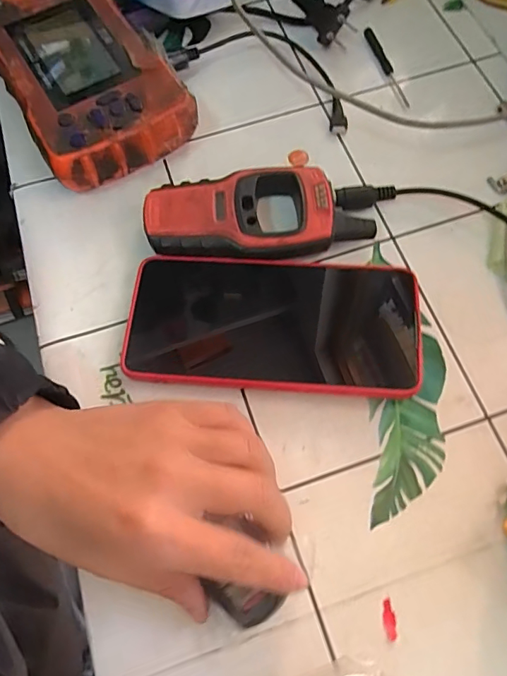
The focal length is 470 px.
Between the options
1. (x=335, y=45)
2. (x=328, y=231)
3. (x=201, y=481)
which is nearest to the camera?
(x=201, y=481)

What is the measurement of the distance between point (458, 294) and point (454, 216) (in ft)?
0.18

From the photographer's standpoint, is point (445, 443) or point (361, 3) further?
point (361, 3)

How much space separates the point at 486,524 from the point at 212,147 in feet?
0.93

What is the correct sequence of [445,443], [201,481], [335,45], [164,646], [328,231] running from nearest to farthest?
[201,481] < [164,646] < [445,443] < [328,231] < [335,45]

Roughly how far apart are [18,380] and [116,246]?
0.373 feet

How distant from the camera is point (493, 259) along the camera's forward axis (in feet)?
0.92

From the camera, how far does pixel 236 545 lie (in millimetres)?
186

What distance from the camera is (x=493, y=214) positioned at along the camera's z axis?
0.28 metres

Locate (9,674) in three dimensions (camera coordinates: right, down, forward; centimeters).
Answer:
(-11.0, 15.1, 21.3)

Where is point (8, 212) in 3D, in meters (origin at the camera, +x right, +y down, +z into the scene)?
(-0.518, -0.267, 1.003)

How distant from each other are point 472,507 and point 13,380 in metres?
0.23

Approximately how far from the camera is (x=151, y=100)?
290mm

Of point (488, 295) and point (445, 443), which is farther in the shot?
point (488, 295)

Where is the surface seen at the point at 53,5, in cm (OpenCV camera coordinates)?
(-14.0, -23.2, 33.1)

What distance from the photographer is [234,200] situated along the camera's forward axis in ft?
0.91

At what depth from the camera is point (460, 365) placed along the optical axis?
261 mm

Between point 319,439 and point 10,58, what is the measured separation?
309 mm

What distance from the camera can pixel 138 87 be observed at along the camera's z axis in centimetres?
29.4

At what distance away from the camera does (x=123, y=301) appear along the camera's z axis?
0.28 m

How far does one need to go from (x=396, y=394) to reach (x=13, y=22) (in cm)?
34.5

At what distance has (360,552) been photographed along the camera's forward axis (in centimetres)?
23.0

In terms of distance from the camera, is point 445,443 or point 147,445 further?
point 445,443
